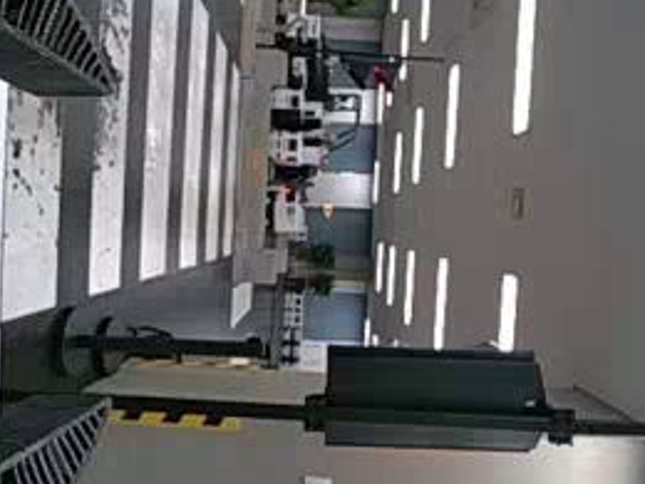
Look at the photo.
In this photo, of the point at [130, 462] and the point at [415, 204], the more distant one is the point at [415, 204].
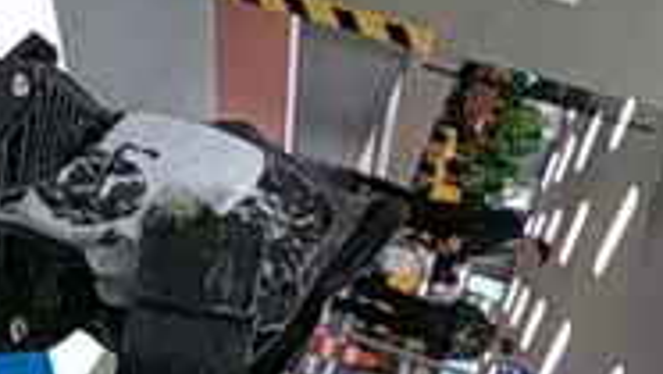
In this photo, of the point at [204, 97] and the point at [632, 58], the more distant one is the point at [204, 97].
